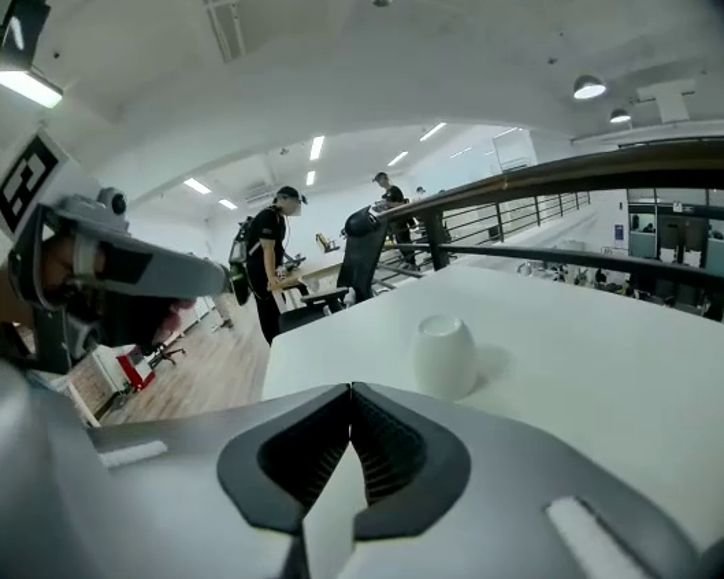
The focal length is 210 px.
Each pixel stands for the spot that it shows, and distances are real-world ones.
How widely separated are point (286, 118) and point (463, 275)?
2.443m

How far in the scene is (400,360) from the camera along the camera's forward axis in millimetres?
310

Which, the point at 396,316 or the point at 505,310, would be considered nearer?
the point at 505,310

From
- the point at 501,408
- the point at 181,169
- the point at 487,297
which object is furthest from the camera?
the point at 181,169

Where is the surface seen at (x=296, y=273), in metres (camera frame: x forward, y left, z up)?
(1.661, 0.546, 0.136)

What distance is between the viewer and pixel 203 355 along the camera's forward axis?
2.532 meters

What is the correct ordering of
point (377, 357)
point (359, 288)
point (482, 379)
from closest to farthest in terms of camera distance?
point (482, 379) → point (377, 357) → point (359, 288)

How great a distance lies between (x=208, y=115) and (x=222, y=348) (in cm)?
301.1

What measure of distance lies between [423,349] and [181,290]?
226 mm

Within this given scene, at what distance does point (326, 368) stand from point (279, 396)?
9.0 cm

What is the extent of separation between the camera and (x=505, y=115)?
8.319ft

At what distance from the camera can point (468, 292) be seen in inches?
17.56

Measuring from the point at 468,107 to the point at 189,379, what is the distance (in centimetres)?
536.1

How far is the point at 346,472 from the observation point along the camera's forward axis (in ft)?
0.539

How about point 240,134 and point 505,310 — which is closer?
point 505,310

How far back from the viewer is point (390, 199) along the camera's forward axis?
3.054 meters

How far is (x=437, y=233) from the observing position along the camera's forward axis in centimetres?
92.3

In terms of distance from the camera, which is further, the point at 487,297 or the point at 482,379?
the point at 487,297

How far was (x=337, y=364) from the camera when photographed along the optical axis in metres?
0.346

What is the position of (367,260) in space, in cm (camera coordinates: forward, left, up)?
(125.5, -3.4, 17.6)

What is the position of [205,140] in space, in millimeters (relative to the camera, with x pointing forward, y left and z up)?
(1552, 1636, 1579)

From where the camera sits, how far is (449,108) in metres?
2.252

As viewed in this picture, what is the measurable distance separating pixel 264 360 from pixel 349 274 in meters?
1.487
